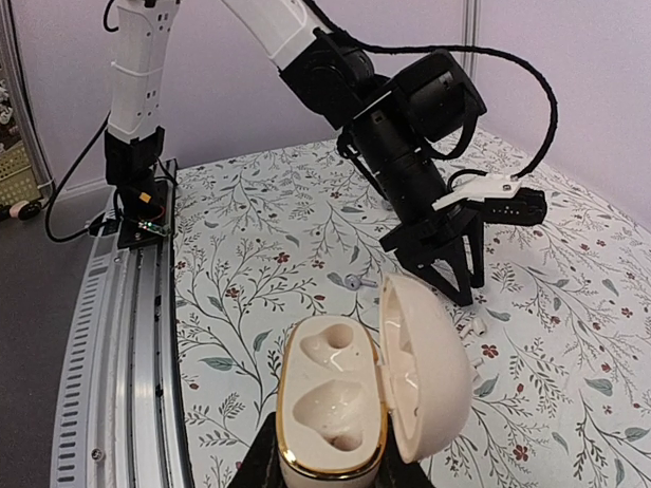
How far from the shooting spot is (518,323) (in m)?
0.325

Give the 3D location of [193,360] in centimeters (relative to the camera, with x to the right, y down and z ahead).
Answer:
(-12.3, 10.9, 31.0)

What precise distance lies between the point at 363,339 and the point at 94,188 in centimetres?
73.5

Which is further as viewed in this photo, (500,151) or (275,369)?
(500,151)

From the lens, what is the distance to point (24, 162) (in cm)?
57.3

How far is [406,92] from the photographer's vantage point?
0.282 meters

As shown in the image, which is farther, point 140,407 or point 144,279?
point 144,279

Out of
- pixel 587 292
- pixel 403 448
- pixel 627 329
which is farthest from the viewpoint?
pixel 587 292

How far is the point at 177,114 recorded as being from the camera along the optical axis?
66.1 centimetres

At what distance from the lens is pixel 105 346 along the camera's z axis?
0.316 meters

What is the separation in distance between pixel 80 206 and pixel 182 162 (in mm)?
240

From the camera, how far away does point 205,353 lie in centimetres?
31.8

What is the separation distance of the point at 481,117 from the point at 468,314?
673 mm

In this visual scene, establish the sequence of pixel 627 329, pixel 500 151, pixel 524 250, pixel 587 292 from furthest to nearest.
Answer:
1. pixel 500 151
2. pixel 524 250
3. pixel 587 292
4. pixel 627 329

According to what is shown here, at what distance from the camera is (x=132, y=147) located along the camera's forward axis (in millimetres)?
416

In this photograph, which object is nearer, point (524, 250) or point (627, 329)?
point (627, 329)

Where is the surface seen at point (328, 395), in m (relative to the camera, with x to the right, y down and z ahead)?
(0.001, 0.034, 0.075)

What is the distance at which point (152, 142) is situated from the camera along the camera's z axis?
1.479 ft

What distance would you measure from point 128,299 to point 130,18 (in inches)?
12.59

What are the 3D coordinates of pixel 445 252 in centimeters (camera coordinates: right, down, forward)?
(10.4, 0.8, 30.3)

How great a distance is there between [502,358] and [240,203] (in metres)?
0.418

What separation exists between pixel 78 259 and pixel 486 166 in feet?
2.322

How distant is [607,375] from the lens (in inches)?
10.17
